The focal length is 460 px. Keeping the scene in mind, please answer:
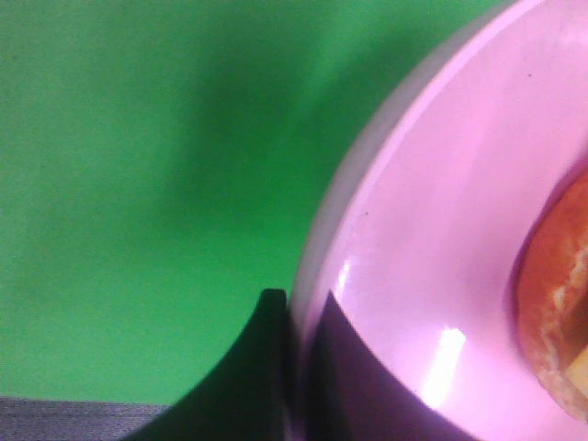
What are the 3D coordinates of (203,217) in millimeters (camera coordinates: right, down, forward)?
(-38, 6, 190)

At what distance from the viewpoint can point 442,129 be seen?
117 millimetres

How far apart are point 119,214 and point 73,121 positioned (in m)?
0.037

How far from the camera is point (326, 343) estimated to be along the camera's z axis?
90 millimetres

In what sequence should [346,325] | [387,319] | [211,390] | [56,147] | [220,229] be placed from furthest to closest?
[220,229]
[56,147]
[387,319]
[346,325]
[211,390]

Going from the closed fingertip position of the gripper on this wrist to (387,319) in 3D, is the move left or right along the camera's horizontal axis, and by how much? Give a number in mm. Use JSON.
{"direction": "right", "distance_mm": 25}

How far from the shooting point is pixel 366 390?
0.074 meters

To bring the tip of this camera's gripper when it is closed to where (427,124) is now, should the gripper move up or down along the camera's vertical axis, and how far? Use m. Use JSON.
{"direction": "up", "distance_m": 0.051}

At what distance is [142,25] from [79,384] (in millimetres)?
144

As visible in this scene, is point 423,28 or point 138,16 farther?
point 423,28

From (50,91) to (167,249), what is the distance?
71 mm

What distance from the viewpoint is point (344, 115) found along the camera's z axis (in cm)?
20.8

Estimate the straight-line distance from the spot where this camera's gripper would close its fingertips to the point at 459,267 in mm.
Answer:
51

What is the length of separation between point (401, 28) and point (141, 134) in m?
0.124

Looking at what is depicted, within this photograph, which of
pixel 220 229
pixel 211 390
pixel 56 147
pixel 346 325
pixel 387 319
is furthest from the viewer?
pixel 220 229

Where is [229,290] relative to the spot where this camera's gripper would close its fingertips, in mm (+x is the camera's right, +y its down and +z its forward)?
(-29, 7, 84)

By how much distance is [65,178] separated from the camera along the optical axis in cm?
16.4

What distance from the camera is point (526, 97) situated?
0.401ft

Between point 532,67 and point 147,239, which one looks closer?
point 532,67

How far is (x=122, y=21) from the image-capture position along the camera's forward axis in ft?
0.521

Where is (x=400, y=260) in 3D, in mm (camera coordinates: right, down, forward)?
(28, 15, 124)

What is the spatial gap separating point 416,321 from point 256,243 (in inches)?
3.58

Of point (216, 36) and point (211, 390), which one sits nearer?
point (211, 390)

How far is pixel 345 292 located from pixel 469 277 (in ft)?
0.136

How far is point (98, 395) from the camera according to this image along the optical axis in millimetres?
196

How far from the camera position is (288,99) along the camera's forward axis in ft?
0.635

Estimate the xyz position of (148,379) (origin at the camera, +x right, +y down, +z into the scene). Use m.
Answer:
(-0.064, 0.077, 0.203)
